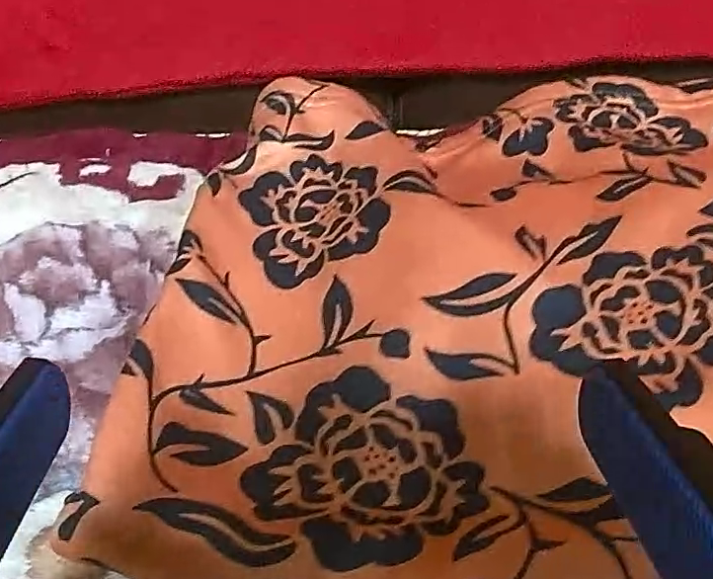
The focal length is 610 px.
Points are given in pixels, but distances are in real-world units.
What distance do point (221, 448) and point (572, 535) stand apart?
4.10 inches

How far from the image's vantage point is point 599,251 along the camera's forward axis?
18.9 centimetres

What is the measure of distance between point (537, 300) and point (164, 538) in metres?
0.13

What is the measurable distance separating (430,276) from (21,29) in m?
0.38

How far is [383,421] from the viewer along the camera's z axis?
176 mm

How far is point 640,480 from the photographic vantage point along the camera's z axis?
8.8cm

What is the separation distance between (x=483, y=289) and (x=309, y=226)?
8.1 cm

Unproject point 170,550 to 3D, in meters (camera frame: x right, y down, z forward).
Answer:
(-0.051, 0.076, 0.155)

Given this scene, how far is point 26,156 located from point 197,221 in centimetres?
19.0

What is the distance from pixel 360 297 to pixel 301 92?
0.13 metres

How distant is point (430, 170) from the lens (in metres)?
0.26

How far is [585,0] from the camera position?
32.0cm

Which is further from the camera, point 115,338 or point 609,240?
point 115,338

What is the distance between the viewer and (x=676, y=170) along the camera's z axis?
210 millimetres

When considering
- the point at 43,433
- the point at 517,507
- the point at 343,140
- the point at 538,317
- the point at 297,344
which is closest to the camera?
the point at 43,433

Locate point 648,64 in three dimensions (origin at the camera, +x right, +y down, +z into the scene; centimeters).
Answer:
(18.4, -13.1, 32.4)

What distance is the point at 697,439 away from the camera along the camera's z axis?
0.08 m

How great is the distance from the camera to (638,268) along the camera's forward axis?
181 millimetres

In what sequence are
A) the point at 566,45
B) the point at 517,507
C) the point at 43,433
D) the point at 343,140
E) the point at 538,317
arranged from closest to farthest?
the point at 43,433 → the point at 517,507 → the point at 538,317 → the point at 343,140 → the point at 566,45

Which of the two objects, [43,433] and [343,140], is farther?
[343,140]

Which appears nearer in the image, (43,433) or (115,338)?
(43,433)

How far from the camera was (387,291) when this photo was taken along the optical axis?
8.01 inches

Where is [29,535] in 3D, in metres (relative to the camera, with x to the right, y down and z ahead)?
(-0.110, 0.091, 0.177)
